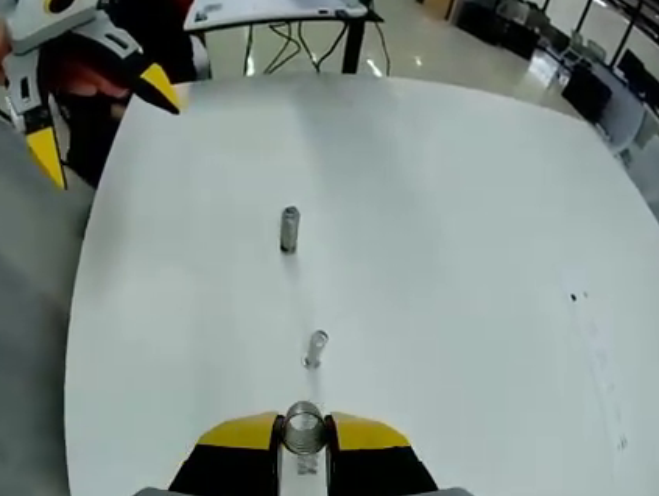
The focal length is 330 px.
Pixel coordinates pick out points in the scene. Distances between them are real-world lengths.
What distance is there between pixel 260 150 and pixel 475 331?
328 millimetres

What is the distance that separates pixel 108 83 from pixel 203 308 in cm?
22.4

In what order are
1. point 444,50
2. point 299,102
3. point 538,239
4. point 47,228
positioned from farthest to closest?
point 444,50 > point 299,102 > point 538,239 > point 47,228

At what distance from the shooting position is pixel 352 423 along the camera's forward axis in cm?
9.8

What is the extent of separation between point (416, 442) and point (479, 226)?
26.3 cm

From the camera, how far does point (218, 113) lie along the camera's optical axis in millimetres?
444

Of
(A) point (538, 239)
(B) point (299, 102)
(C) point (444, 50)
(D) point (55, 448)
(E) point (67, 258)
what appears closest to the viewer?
(D) point (55, 448)

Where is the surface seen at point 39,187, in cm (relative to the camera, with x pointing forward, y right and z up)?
(25.3, -31.2, 7.4)

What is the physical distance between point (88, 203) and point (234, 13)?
336 mm

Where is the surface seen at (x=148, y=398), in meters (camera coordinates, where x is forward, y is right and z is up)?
(0.221, -0.147, -0.123)

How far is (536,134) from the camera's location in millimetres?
579

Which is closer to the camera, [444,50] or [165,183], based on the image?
[165,183]

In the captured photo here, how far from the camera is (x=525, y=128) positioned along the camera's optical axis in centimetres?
58.2

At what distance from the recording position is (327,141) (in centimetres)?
42.9

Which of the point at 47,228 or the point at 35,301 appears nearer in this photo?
the point at 35,301

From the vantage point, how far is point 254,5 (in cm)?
40.1

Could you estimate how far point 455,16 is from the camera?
3539 millimetres

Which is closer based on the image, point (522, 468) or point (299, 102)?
point (522, 468)

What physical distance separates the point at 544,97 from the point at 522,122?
10.871ft

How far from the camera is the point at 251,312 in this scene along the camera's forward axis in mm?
280

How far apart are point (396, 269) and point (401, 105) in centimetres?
33.2

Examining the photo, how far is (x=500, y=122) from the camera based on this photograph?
566 millimetres

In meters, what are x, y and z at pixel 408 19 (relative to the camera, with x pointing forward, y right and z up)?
(3.456, 1.097, 2.969)
